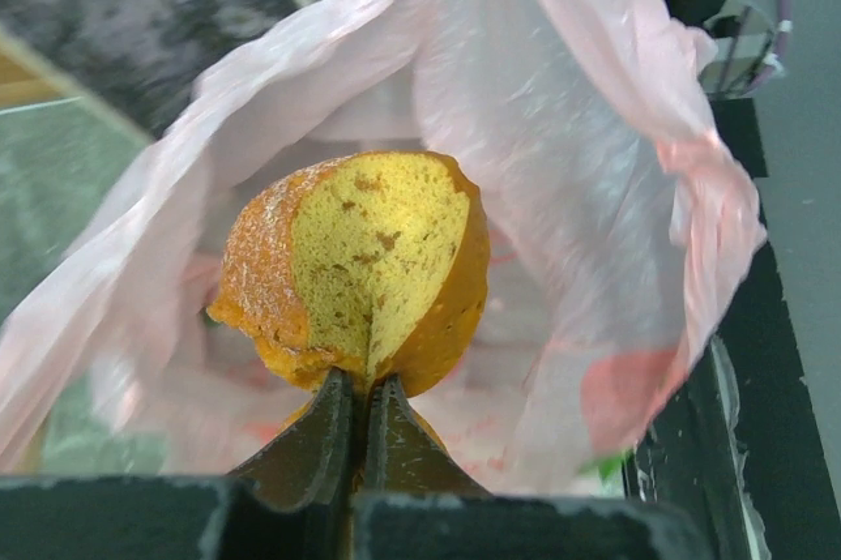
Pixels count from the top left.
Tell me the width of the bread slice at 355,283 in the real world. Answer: 2.6 in
